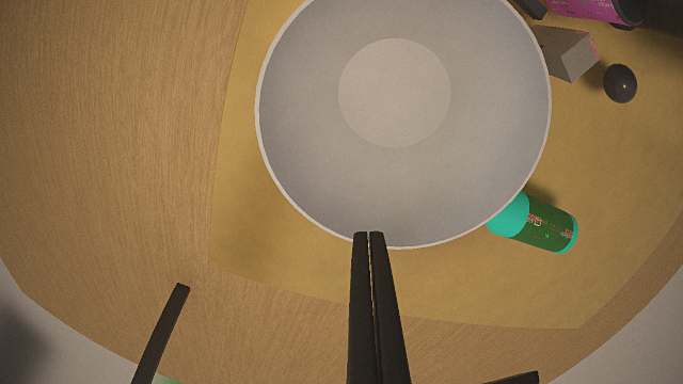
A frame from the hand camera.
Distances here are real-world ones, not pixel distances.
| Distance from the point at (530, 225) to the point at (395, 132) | 219 millimetres |
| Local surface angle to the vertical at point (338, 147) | 46 degrees |
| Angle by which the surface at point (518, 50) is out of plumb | 8 degrees |
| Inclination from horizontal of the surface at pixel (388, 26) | 38 degrees |
